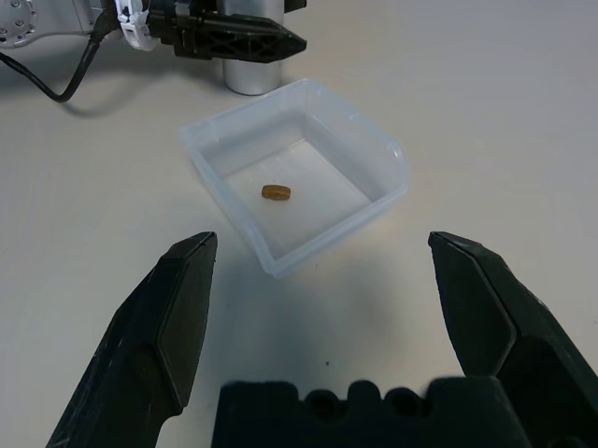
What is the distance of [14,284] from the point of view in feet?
0.733

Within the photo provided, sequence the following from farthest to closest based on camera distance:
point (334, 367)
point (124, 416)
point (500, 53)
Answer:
point (500, 53) → point (334, 367) → point (124, 416)

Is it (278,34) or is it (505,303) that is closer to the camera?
(505,303)

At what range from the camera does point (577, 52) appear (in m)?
0.354

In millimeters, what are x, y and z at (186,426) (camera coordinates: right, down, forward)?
(-50, 97, 174)

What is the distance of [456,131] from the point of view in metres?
0.292

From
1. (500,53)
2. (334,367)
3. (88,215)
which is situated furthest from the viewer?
(500,53)

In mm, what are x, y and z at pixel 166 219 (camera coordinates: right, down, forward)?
(-85, -2, 250)

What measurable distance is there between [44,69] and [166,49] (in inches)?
4.69

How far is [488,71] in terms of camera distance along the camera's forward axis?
341 millimetres

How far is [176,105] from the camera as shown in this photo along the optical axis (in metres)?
0.328

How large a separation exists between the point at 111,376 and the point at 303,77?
32.4 centimetres

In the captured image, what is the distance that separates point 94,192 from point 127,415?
235mm

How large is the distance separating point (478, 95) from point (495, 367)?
0.302 m

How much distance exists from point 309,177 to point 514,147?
0.160 m

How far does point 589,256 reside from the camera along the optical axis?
8.65 inches

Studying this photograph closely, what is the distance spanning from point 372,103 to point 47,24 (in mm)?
263

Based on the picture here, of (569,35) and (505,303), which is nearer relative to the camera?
(505,303)

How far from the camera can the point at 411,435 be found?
53mm

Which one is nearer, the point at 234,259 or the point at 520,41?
the point at 234,259

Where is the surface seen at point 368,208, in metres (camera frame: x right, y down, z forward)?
(0.049, -0.009, 0.233)

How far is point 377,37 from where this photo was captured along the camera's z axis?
38.5 centimetres

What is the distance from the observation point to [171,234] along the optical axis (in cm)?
24.2
